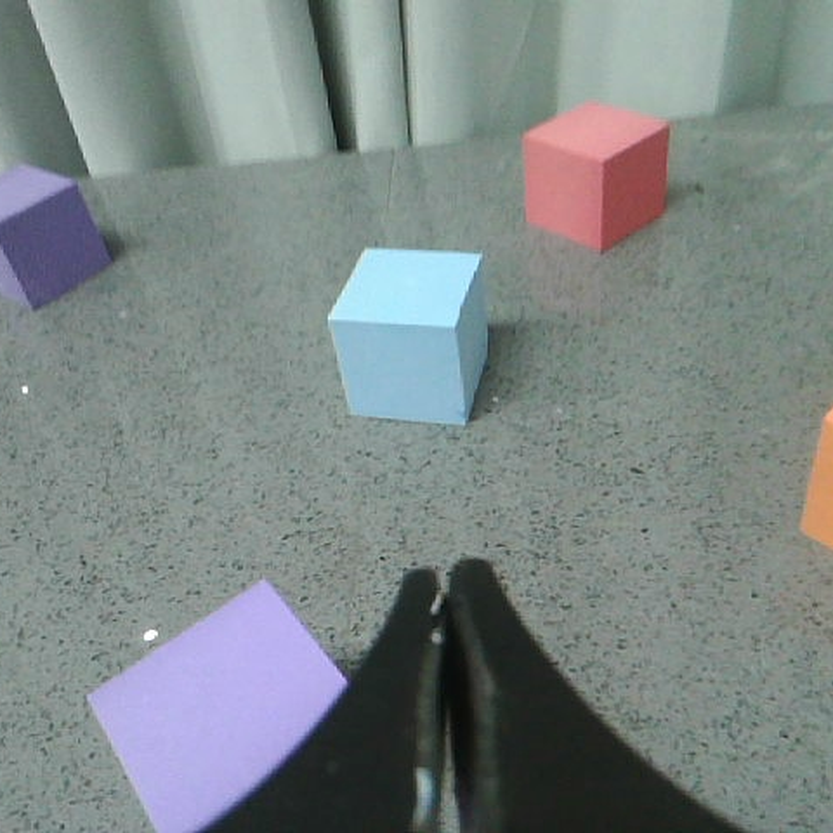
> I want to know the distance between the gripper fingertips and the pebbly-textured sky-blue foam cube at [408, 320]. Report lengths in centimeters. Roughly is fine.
The gap is 27 centimeters.
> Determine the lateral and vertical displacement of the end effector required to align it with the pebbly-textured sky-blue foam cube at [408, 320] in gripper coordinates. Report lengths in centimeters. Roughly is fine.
You'd move 2 centimeters left and 3 centimeters down.
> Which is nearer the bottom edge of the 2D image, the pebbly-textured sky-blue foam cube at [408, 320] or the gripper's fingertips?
The gripper's fingertips are nearer the bottom of the 2D image than the pebbly-textured sky-blue foam cube at [408, 320].
